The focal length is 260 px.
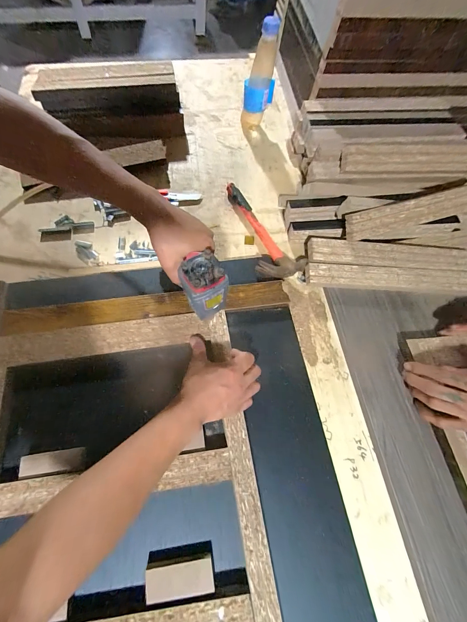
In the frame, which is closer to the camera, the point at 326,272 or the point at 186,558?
the point at 186,558

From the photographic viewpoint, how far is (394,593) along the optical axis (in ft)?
1.18

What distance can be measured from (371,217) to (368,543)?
0.50 meters

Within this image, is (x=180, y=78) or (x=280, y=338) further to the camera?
(x=180, y=78)

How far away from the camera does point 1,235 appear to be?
47.7 cm

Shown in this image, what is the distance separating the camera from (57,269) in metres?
0.47

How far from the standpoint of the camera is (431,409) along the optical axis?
0.41m

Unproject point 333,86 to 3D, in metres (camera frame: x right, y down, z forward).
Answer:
(0.209, -0.486, 0.589)

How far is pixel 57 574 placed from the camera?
18.8 centimetres

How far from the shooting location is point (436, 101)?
2.172 ft

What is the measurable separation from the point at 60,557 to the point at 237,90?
1.03 m

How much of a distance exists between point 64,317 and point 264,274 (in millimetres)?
356

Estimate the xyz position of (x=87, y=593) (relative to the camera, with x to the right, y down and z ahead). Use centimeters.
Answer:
(-17.7, 34.0, 29.4)

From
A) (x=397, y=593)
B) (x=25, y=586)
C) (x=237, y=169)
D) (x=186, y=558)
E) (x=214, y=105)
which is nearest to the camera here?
(x=25, y=586)

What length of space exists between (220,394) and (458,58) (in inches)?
33.17

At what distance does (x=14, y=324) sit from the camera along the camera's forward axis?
0.39m

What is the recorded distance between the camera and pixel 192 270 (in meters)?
0.29

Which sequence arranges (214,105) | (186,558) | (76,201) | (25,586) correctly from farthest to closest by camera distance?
1. (214,105)
2. (76,201)
3. (186,558)
4. (25,586)

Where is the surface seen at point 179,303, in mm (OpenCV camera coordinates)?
(-96, -13, 435)

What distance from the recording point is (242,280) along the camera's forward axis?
49.7cm

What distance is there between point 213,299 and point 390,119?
0.62 meters

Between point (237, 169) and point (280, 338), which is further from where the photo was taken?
point (237, 169)

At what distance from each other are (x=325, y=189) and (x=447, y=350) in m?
0.36
